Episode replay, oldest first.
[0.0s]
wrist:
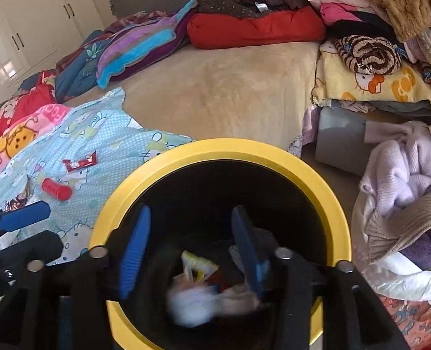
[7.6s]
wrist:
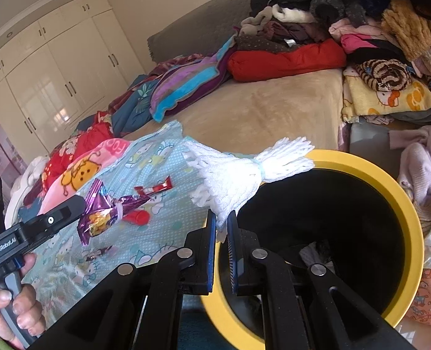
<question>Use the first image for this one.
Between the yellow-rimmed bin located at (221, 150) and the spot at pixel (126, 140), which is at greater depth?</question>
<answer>the spot at pixel (126, 140)</answer>
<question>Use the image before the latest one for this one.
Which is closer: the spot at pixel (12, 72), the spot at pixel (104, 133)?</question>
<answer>the spot at pixel (104, 133)</answer>
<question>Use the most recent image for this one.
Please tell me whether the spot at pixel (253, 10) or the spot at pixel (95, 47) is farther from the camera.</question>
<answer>the spot at pixel (95, 47)</answer>
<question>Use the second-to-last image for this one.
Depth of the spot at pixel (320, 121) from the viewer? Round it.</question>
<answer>about 0.66 meters</answer>
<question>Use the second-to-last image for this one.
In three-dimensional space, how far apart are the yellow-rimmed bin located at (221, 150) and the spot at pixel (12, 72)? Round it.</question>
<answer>about 2.98 meters</answer>
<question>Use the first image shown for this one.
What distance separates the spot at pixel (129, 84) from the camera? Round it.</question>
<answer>about 0.68 meters</answer>
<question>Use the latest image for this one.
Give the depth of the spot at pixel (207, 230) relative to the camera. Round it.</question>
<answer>about 0.10 meters</answer>
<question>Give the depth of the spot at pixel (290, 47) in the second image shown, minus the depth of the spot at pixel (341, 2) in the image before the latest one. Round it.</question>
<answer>0.21 meters</answer>
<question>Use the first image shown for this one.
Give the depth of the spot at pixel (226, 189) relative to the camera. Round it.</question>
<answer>about 0.30 meters</answer>
